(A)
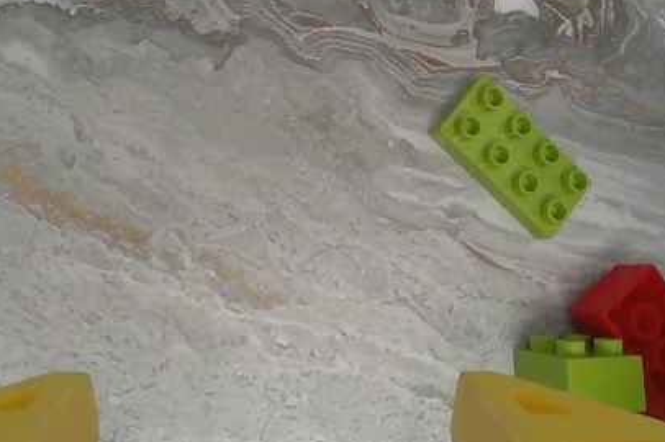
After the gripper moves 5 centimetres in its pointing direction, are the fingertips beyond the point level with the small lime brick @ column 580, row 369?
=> no
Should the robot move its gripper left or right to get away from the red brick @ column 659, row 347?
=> left
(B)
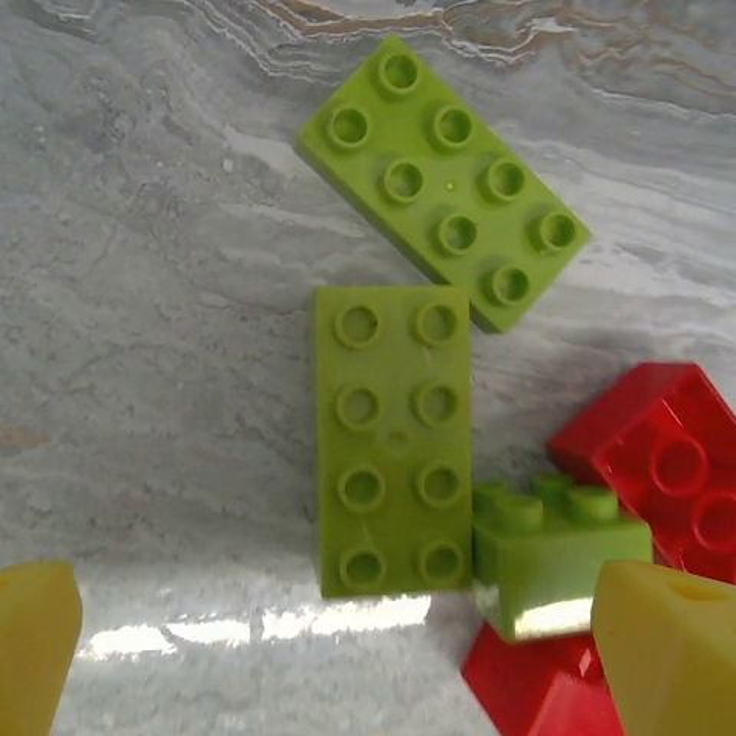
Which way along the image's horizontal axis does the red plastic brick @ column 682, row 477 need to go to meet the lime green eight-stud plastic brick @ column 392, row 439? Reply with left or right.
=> left
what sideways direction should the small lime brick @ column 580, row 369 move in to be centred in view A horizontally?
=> left
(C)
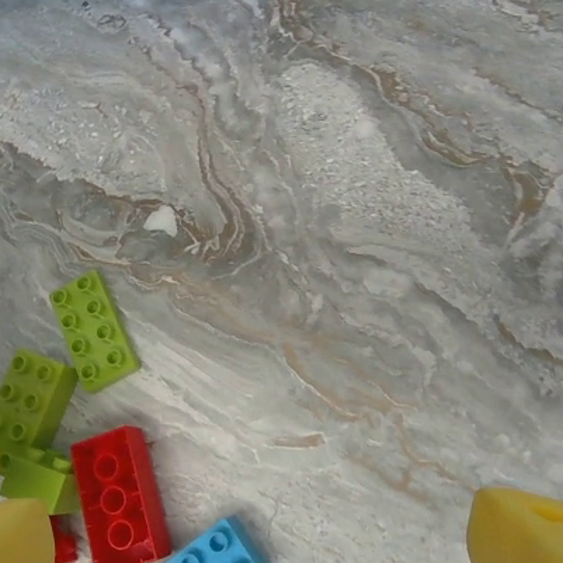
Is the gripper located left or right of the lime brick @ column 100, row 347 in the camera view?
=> right
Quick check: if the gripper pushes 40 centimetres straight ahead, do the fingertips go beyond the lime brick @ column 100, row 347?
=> yes
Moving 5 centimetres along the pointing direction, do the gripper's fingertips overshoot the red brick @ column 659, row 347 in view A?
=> no
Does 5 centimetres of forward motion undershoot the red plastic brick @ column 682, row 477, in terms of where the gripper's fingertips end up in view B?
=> no
